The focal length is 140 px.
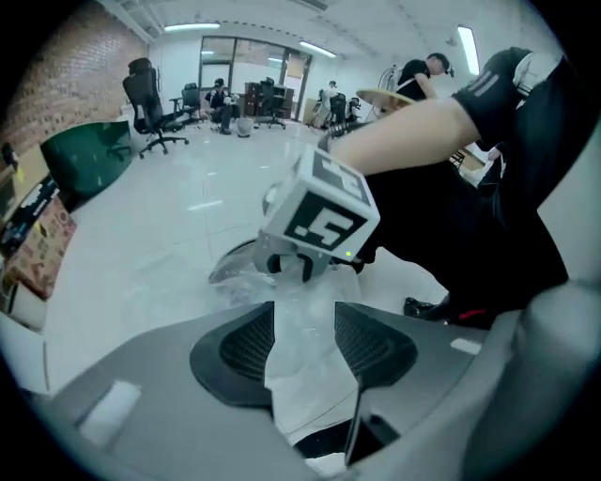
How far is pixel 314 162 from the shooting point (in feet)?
0.30

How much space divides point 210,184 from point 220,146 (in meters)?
1.01

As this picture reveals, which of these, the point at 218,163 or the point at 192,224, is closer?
the point at 192,224

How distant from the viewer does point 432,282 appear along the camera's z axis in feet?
2.23

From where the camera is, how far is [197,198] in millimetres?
743

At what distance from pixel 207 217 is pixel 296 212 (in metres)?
0.76

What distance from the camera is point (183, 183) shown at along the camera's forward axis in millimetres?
819

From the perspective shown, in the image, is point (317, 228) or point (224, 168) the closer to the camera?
point (317, 228)

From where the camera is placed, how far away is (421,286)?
64.7 centimetres

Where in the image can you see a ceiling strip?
(466, 42)

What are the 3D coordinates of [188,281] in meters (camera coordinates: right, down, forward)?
(-0.434, 0.171, 0.439)

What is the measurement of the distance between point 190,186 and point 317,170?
1119 millimetres

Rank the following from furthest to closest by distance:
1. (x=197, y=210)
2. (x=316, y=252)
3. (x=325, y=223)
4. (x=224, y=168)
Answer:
(x=224, y=168) > (x=197, y=210) > (x=316, y=252) > (x=325, y=223)

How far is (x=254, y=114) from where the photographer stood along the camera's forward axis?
113.13 inches

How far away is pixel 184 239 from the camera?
0.55 metres

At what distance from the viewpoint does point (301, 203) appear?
0.09 metres

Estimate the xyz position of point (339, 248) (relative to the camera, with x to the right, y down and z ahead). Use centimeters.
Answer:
(3.2, 1.1, 12.3)

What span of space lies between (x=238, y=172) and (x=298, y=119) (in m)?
4.81
